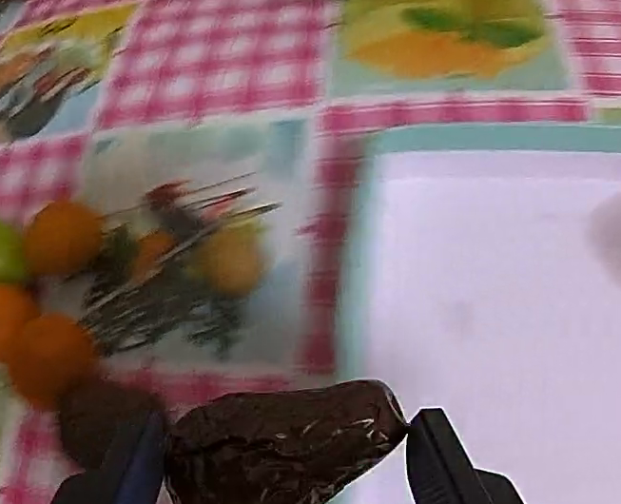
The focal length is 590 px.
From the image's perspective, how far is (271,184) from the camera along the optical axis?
252 mm

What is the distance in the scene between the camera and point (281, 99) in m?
0.270

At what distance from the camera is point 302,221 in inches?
9.50

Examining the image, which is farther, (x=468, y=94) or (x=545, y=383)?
(x=468, y=94)

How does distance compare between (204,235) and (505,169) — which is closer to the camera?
(505,169)

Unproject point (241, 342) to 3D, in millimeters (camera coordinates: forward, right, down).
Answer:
(221, -27, 35)

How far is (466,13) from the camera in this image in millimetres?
279

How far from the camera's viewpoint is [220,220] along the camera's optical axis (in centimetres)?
25.1

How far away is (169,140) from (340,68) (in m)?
0.090

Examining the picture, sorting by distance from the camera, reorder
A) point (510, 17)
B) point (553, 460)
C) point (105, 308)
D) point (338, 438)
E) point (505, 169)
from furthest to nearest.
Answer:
point (510, 17), point (105, 308), point (505, 169), point (553, 460), point (338, 438)

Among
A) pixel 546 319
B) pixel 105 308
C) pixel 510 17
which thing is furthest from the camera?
pixel 510 17

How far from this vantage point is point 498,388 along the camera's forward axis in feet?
0.621

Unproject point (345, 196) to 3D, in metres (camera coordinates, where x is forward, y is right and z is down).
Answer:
(0.242, 0.015, -0.023)

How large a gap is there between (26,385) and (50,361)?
0.051 feet

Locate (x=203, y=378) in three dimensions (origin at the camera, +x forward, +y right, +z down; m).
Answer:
(0.217, -0.041, 0.048)

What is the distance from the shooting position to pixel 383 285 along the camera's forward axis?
0.703 ft

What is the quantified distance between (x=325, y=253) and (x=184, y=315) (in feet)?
0.204

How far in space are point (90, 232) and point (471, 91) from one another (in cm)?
17.9

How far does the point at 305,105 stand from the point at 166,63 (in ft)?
0.303

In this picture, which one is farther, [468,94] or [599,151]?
[468,94]

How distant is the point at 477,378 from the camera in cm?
19.3

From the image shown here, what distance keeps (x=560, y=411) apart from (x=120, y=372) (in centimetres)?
16.9

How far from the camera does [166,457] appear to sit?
110 millimetres
